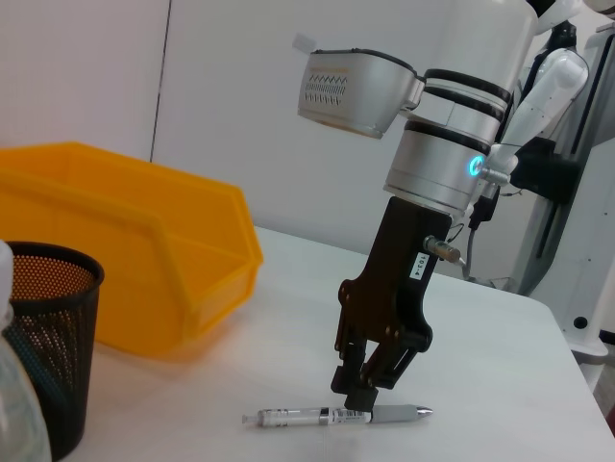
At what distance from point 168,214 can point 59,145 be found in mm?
121

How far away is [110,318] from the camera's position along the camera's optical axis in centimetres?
44.8

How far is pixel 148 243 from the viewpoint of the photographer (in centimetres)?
41.4

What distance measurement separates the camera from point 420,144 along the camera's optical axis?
356 millimetres

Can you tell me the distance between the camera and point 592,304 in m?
1.925

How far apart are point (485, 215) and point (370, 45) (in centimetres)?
135.5

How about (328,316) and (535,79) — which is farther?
(535,79)

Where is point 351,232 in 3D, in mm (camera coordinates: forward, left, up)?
(864, -74, 1)

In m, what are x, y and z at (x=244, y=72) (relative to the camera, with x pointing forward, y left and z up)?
(0.841, 0.081, 0.230)

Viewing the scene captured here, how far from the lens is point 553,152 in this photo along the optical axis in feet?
6.282

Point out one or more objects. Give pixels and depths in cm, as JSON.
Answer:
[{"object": "pen holder", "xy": [38, 338], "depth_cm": 30.3}]

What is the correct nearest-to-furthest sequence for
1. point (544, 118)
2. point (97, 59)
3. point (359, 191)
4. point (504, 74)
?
1. point (504, 74)
2. point (97, 59)
3. point (359, 191)
4. point (544, 118)

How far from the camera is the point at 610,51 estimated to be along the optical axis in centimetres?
179.7

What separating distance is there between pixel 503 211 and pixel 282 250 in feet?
6.105

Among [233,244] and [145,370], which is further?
[233,244]

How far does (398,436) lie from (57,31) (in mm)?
518

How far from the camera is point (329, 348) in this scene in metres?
0.529

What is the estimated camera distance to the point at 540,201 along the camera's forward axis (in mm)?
1983
